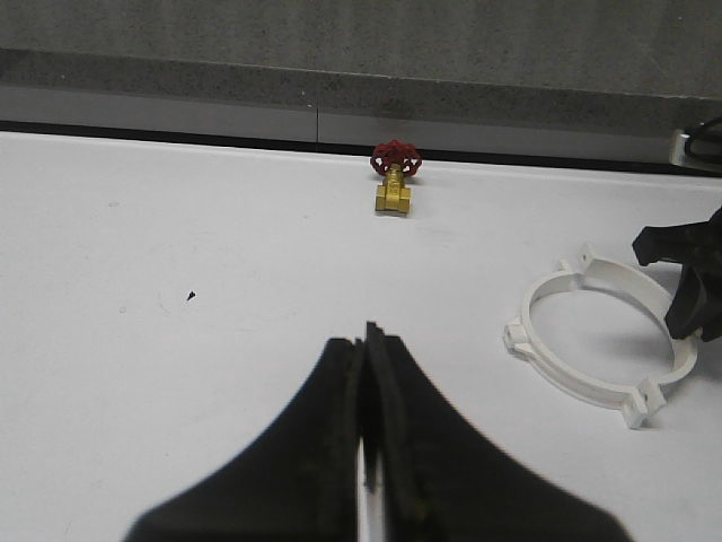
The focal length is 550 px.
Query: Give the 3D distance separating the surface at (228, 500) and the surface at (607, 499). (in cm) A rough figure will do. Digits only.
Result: 35
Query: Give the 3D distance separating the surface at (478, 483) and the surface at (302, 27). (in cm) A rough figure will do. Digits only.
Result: 65
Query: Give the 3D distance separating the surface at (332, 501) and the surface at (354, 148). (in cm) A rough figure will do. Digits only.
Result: 59
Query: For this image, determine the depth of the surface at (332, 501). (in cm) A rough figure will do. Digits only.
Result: 6
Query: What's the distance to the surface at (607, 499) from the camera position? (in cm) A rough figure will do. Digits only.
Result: 35
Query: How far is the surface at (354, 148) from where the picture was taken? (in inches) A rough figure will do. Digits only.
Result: 25
